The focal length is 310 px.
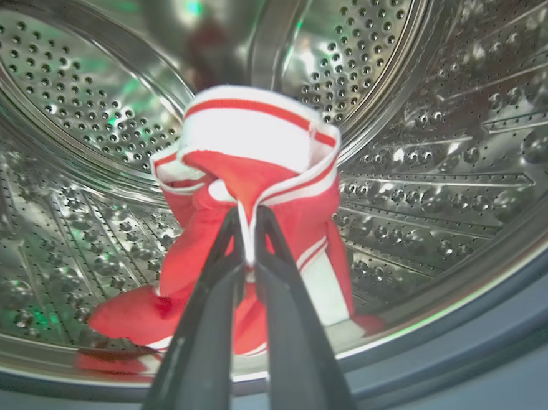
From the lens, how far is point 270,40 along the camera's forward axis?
0.346 meters

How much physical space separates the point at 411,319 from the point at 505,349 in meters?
0.045

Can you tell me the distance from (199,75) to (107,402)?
1.045ft

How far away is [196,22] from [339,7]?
16.3 centimetres

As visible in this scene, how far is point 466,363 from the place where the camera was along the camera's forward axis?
149 millimetres

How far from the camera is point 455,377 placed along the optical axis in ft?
0.491

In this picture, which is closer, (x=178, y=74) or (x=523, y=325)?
(x=523, y=325)

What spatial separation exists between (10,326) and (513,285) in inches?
10.48

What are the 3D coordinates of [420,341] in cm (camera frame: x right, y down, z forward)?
(7.7, 7.2, 16.7)

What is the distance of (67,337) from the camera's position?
0.181 meters

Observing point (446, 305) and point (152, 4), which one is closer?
point (446, 305)

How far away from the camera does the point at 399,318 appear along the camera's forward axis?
0.181m

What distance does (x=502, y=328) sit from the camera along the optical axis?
14.2 centimetres

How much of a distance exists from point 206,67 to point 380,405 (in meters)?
0.346

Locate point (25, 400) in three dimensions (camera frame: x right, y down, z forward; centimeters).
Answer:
(-12.5, 9.9, 14.5)

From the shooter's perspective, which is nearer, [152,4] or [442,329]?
[442,329]

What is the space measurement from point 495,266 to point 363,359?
8.5cm

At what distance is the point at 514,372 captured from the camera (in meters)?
0.132

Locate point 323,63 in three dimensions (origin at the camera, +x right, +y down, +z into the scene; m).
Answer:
(0.059, -0.172, 0.372)

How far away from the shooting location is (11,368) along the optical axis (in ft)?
0.490

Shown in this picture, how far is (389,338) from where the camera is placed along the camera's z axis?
0.577 feet
